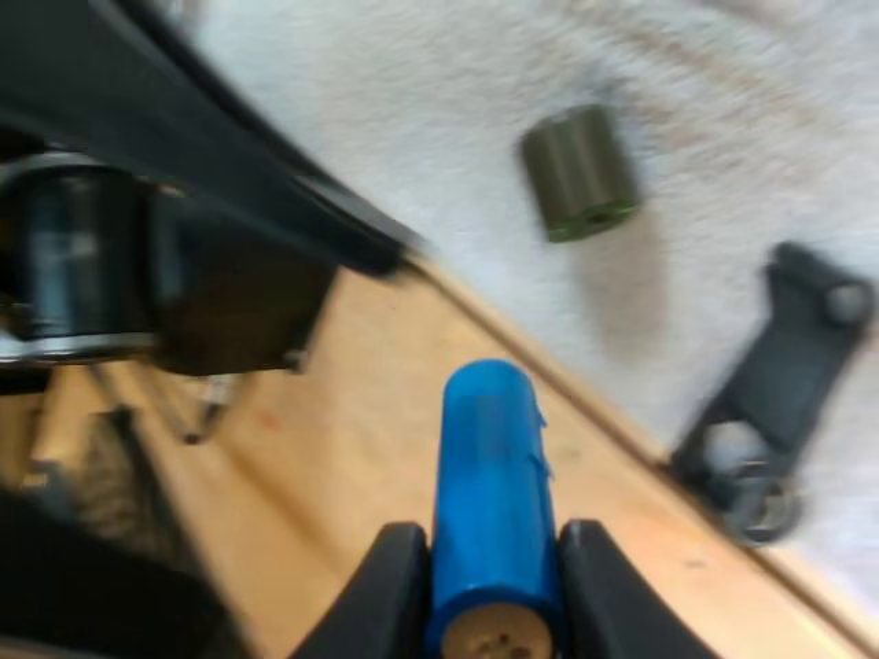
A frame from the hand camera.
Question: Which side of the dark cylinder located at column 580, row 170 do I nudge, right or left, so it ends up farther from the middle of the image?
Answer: Left

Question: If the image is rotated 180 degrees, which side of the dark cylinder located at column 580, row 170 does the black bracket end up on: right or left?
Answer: Left

